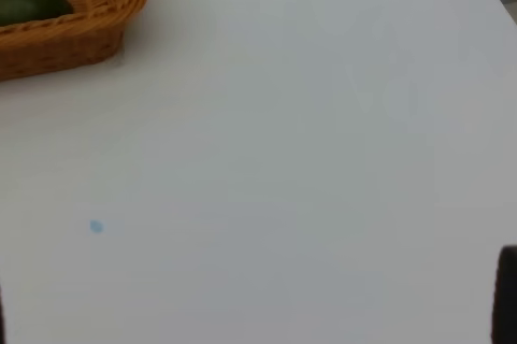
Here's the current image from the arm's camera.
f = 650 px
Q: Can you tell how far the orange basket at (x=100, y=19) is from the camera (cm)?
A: 46.9
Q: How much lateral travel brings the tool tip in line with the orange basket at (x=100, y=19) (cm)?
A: 9.4 to the left
